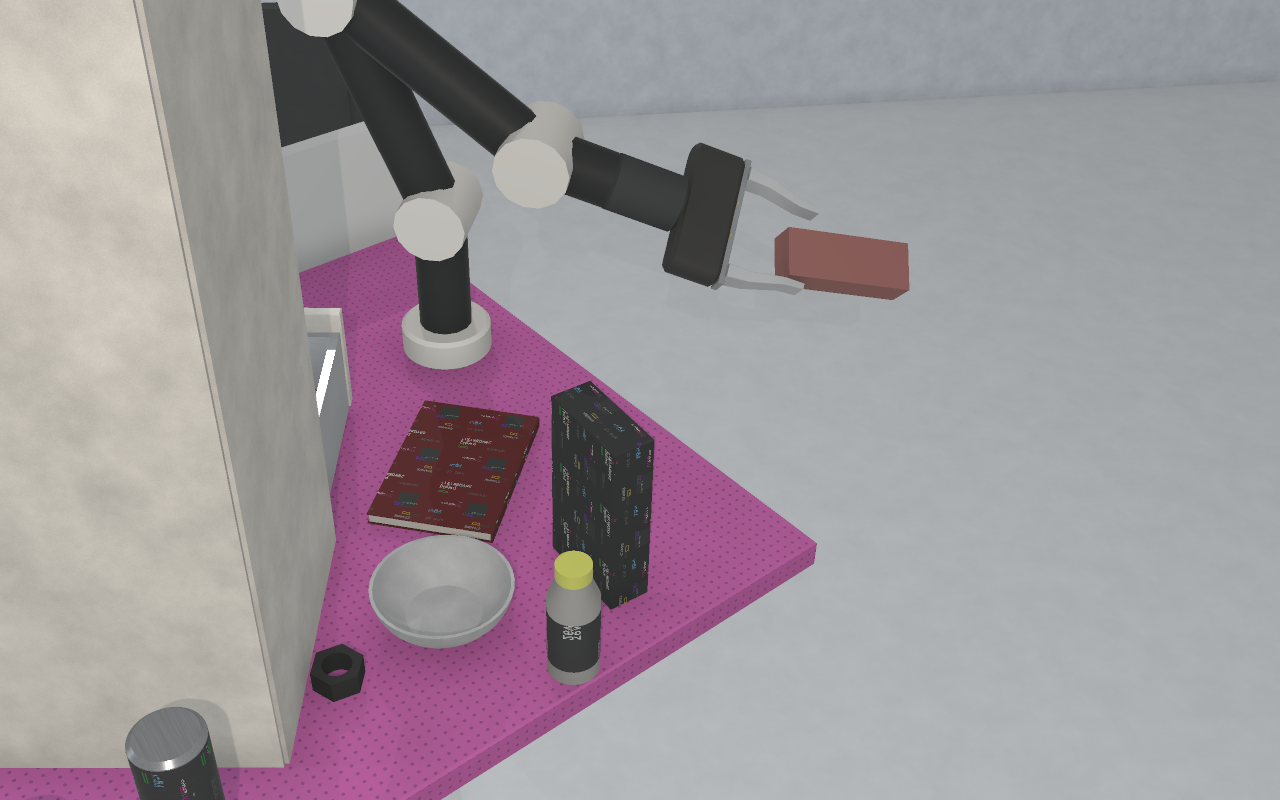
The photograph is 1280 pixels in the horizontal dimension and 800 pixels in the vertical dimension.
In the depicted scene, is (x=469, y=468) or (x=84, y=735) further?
(x=469, y=468)

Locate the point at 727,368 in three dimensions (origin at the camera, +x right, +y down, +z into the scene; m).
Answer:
(0.192, -0.069, 3.089)

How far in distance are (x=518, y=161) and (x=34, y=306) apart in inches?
21.47

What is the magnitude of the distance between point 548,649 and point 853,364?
2.06 m

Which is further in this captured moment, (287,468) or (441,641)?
(441,641)

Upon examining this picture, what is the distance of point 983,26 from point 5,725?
3.60m

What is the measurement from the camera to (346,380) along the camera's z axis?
139.6cm

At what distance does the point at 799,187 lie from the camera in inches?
147.06

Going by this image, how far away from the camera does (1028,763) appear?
2269mm

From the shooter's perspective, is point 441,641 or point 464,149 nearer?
point 441,641

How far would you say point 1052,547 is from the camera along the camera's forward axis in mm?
2670

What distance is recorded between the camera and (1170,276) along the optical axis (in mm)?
3442

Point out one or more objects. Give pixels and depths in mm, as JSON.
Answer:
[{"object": "bowl", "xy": [442, 590], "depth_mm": 1225}, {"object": "block", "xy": [843, 263], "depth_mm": 1371}]

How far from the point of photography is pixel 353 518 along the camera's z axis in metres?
1.30

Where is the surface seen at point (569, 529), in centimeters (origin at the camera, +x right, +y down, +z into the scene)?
(-6.2, 11.3, 123.2)

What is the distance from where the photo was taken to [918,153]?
390.7 centimetres

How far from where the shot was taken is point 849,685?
238.6 centimetres

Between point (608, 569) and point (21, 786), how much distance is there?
480 millimetres
